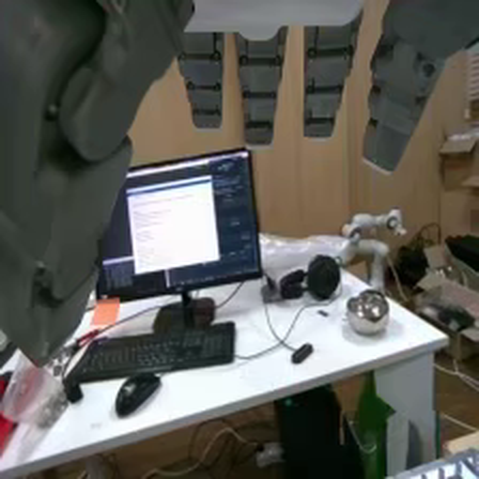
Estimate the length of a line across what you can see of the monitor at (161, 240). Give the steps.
Real size ~ 50.2 cm
Endpoints: (104, 245), (257, 233)
Apparent size = sqrt((257 - 104)**2 + (245 - 233)**2) = 153 px
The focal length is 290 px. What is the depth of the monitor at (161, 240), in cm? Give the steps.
Depth = focal length * real size / apparent size = 290 * 50.2 / 153 = 95.2 cm
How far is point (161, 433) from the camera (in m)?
0.61
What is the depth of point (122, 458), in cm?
155.7
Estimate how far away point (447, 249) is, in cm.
237.5
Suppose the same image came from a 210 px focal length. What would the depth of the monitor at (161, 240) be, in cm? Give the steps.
Depth = focal length * real size / apparent size = 210 * 50.2 / 153 = 68.9 cm
